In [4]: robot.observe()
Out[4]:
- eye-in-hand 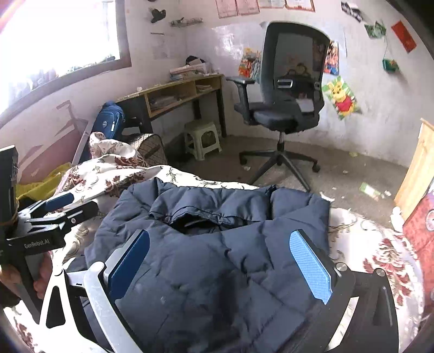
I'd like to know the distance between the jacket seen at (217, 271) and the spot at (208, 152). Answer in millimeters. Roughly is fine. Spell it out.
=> One thousand three hundred seventy-five millimetres.
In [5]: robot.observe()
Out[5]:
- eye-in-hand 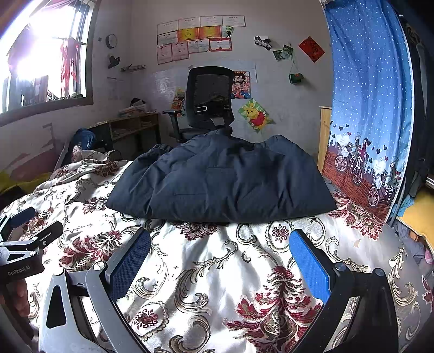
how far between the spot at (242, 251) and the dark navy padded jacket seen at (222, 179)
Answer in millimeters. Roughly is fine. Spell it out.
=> One hundred fifty-three millimetres.
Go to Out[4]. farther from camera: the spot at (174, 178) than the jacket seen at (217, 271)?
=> Yes.
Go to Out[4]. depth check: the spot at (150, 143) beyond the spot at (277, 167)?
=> No.
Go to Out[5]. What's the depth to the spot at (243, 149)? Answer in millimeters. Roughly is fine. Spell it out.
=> Four hundred nineteen millimetres.
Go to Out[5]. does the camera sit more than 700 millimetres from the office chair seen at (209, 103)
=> Yes.
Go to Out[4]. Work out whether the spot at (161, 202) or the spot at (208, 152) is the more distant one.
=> The spot at (208, 152).
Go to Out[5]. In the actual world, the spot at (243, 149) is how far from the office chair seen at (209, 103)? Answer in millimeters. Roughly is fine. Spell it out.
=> Eight hundred ninety-one millimetres.
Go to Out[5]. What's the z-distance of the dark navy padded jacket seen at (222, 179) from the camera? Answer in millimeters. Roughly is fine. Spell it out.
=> Three hundred forty-four millimetres.
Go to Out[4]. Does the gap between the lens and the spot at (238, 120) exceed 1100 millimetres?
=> Yes.
